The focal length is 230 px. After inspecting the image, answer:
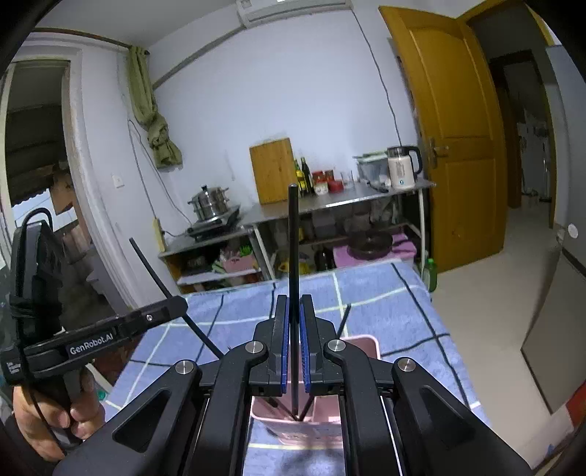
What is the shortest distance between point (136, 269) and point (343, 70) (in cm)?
194.5

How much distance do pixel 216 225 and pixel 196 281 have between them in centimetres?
44.7

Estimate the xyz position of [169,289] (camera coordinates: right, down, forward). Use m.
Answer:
(-0.876, 0.312, 1.443)

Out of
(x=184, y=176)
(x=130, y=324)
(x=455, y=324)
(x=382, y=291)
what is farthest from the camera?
(x=184, y=176)

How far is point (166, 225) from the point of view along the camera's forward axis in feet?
4.921

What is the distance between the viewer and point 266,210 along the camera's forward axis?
1.439 m

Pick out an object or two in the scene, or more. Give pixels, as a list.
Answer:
- pink basket [360, 346]

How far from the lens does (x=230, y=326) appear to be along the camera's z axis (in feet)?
1.722

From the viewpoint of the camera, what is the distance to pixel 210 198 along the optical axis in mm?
1384

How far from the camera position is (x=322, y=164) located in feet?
5.037

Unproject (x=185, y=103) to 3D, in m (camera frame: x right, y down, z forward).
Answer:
(-0.842, -1.136, 1.382)

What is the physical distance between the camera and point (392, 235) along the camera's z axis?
1.429 metres

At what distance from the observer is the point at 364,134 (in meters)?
1.415

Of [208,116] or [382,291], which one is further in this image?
[208,116]

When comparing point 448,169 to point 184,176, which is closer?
point 448,169

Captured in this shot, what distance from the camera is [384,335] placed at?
1.228 feet

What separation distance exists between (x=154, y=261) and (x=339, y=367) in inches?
62.02

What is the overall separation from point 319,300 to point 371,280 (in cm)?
13.9
